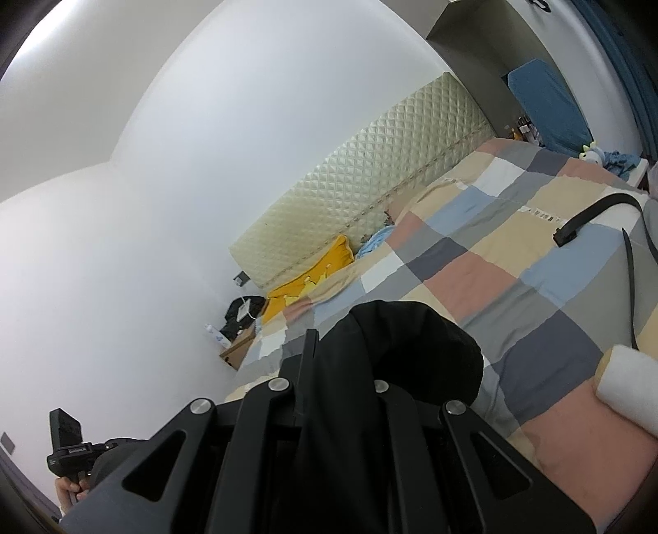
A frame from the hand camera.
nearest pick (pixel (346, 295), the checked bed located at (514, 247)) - the checked bed located at (514, 247)
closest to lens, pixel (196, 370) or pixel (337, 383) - pixel (337, 383)
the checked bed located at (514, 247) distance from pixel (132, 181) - 2411 mm
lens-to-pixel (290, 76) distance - 1134 mm
